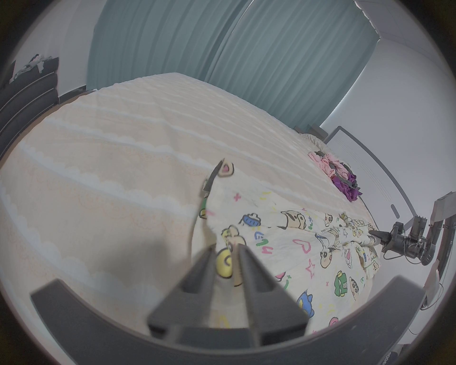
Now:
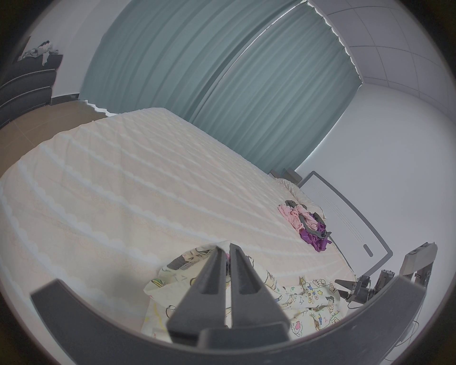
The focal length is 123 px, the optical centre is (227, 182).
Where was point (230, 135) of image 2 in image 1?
[249, 92]
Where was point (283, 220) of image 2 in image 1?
[315, 165]
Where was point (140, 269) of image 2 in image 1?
[193, 171]
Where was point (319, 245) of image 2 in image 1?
[350, 194]
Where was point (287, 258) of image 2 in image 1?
[326, 194]
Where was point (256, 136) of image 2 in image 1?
[275, 91]
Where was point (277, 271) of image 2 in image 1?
[320, 200]
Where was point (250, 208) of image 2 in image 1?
[283, 147]
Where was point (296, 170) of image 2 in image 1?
[321, 126]
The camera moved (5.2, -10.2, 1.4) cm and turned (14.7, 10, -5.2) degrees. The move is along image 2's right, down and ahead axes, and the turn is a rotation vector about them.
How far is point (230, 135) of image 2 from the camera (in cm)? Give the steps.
Same point in image 1: (249, 92)
Lens distortion: too large to triangulate
Depth ≈ 144.9 cm
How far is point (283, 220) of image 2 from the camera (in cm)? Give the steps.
Same point in image 1: (315, 165)
Lens distortion: too large to triangulate
Depth ≈ 60.3 cm
